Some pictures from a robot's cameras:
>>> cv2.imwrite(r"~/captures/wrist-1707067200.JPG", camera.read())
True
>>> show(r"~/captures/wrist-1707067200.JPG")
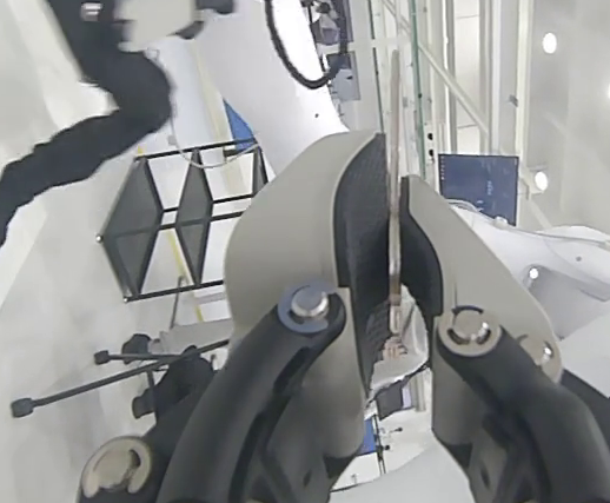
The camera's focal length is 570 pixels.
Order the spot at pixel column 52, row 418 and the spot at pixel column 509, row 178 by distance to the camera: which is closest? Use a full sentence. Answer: From the camera's viewpoint, the closer of the spot at pixel column 52, row 418 and the spot at pixel column 509, row 178 is the spot at pixel column 52, row 418.
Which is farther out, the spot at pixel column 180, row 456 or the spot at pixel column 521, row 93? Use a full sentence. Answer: Of the spot at pixel column 180, row 456 and the spot at pixel column 521, row 93, the more distant from the viewpoint is the spot at pixel column 521, row 93.
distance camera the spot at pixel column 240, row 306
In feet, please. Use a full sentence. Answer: The z-distance from the camera to the spot at pixel column 240, row 306 is 0.4 ft.
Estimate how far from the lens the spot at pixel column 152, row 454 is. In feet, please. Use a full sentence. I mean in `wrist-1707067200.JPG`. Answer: In camera coordinates, the spot at pixel column 152, row 454 has a depth of 0.3 ft.
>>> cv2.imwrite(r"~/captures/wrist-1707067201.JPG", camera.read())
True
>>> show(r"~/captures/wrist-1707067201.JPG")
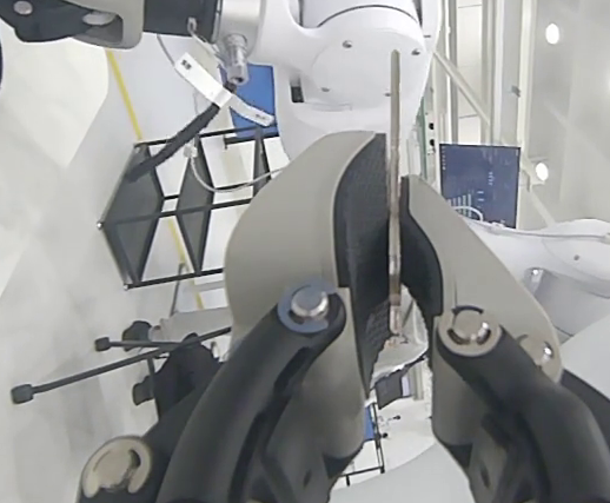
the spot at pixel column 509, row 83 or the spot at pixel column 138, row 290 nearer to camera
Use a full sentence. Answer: In the depth comparison of the spot at pixel column 509, row 83 and the spot at pixel column 138, row 290, the closer one is the spot at pixel column 138, row 290.
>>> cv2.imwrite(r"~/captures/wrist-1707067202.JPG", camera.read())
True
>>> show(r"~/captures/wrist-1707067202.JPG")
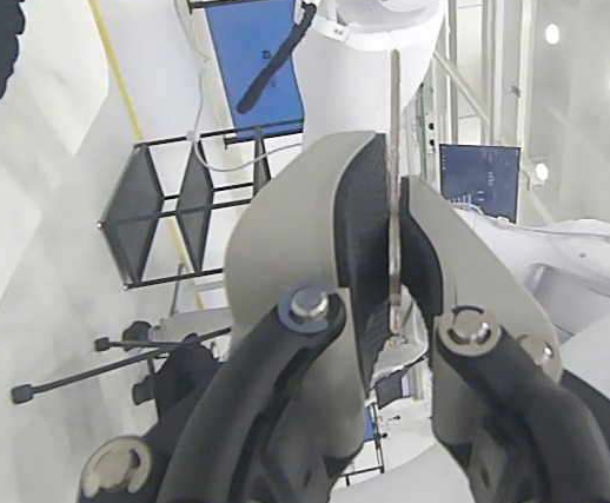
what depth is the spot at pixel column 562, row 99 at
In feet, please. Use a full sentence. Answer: The camera's distance to the spot at pixel column 562, row 99 comes out to 17.7 ft.
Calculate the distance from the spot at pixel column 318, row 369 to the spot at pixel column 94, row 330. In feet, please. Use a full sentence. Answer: Between the spot at pixel column 318, row 369 and the spot at pixel column 94, row 330, the distance is 7.6 ft.
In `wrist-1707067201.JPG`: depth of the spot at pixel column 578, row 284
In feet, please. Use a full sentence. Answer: The spot at pixel column 578, row 284 appears at a camera distance of 1.8 ft.
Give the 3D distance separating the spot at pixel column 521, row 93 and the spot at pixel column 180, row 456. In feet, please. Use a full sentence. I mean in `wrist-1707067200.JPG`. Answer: The Euclidean distance from the spot at pixel column 521, row 93 to the spot at pixel column 180, row 456 measures 19.8 ft.
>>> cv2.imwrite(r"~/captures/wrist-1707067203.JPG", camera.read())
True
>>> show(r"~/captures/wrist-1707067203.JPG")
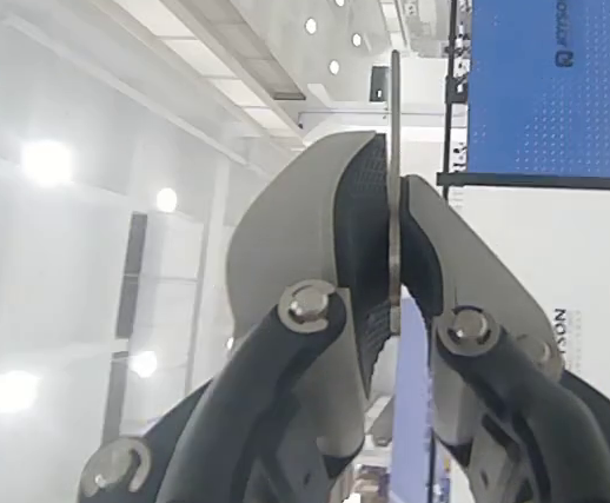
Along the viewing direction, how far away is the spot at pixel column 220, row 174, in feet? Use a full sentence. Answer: Relative to the camera, the spot at pixel column 220, row 174 sits at a depth of 21.9 ft.
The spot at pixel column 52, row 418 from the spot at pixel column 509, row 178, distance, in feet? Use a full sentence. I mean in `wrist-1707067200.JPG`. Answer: Measured point to point, the spot at pixel column 52, row 418 and the spot at pixel column 509, row 178 are 10.8 ft apart.
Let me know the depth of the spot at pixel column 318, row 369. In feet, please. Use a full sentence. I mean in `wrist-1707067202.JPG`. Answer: The spot at pixel column 318, row 369 appears at a camera distance of 0.3 ft.
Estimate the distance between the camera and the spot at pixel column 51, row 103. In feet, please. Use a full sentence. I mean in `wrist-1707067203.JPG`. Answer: As far as I can tell, the spot at pixel column 51, row 103 is 16.4 ft from the camera.
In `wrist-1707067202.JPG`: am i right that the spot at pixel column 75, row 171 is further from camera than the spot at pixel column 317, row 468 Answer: yes
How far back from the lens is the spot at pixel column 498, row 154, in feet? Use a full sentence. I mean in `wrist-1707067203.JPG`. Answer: The spot at pixel column 498, row 154 is at a depth of 8.1 ft.
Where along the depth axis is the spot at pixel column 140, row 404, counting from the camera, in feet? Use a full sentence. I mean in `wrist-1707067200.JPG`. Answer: Along the camera's viewing axis, the spot at pixel column 140, row 404 is 8.5 ft out.
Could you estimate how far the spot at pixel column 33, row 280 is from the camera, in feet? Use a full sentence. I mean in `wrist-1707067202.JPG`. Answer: Seen from the camera, the spot at pixel column 33, row 280 lies at a depth of 6.2 ft.
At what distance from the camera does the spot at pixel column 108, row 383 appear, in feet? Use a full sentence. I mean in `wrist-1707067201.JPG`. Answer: Along the camera's viewing axis, the spot at pixel column 108, row 383 is 7.6 ft out.
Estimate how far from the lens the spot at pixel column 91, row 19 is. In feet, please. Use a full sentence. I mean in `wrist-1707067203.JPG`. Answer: The depth at the spot at pixel column 91, row 19 is 17.5 ft.
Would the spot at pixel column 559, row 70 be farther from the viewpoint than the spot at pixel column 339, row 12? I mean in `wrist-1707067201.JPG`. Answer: yes
